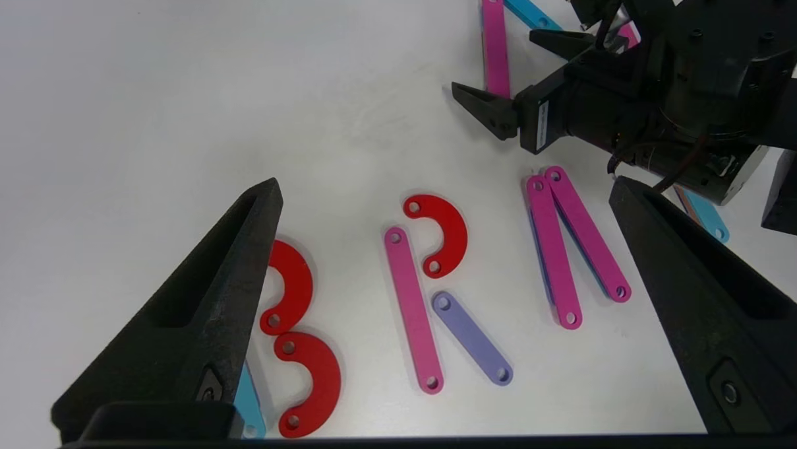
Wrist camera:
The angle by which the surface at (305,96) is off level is 0°.
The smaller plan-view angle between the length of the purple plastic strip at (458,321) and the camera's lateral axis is 51°.
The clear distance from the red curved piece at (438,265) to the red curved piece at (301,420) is 0.092 metres.
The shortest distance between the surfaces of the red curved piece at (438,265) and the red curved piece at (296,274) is 0.086 metres.
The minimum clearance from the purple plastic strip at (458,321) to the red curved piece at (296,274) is 0.092 metres.
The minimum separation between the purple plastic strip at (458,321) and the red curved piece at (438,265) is 0.012 metres.
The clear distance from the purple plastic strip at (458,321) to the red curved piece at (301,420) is 0.082 metres.
